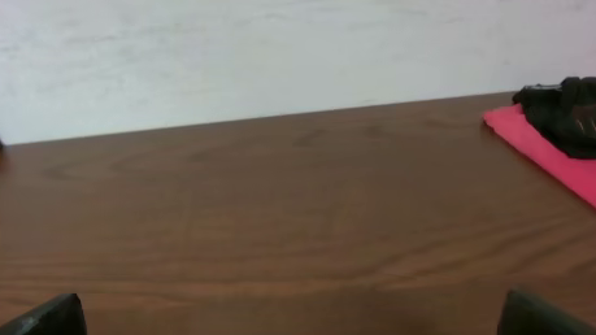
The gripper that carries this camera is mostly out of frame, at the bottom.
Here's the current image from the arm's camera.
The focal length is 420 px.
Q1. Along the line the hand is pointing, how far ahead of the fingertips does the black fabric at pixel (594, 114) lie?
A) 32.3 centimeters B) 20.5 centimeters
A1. A)

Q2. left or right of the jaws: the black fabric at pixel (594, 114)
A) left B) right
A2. B)

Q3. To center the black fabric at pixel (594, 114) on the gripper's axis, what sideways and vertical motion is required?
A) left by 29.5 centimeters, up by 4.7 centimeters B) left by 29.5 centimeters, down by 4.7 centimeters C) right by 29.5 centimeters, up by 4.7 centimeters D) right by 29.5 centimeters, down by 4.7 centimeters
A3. D)

